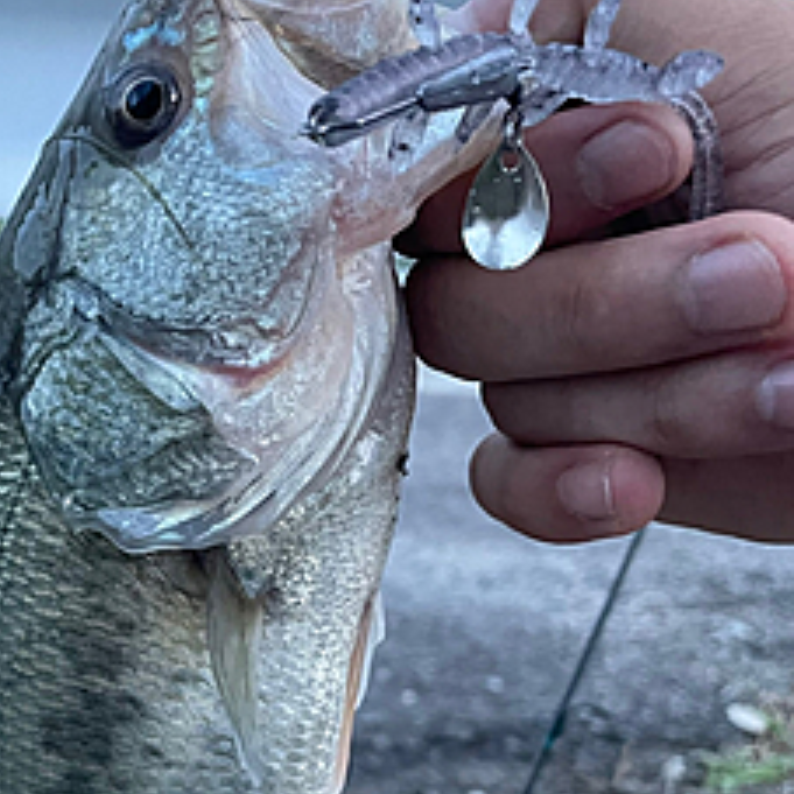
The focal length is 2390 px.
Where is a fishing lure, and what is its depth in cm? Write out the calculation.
Position in the image: (526, 103)
Edges: (313, 106), (711, 113)
Size in the image = sqrt((711 - 313)^2 + (113 - 106)^2) = 398 px
Real size ≈ 4.9 cm
Distance = focal length * real size / size in the image = 2390 * 4.9 / 398 = 29.4 cm
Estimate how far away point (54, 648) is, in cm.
35.5
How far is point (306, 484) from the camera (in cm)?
33.7
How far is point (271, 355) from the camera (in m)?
0.327
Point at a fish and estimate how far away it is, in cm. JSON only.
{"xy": [138, 659], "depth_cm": 35.3}
